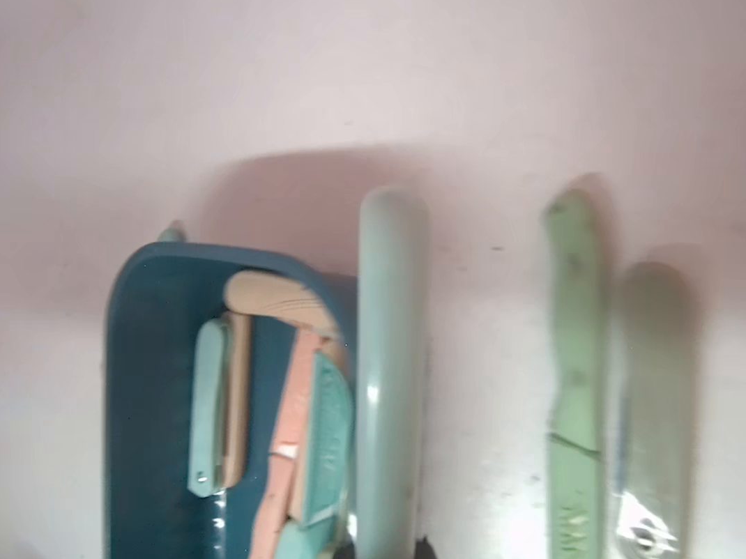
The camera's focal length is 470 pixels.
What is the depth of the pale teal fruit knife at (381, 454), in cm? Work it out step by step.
Physical size ≈ 1.3 cm
Opposite edges: (355, 454), (422, 455)
Apparent size = √((422 − 355)² + (455 − 454)²) = 67 px
Distance from the camera = focal length × physical size ÷ apparent size = 470 × 1.3 ÷ 67 = 9.1 cm
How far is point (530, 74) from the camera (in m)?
0.19
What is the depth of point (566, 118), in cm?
18.2
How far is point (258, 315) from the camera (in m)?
0.25
